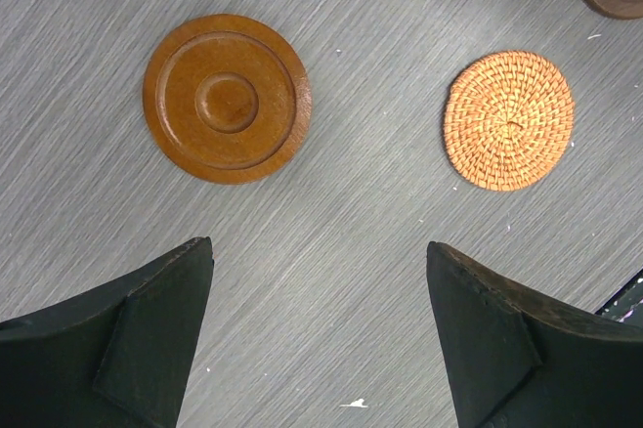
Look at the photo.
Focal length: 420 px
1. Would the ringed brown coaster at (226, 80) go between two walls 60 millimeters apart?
no
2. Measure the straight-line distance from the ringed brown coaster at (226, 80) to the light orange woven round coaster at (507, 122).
About 198 millimeters apart.
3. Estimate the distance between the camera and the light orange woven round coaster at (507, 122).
300 millimeters, roughly.
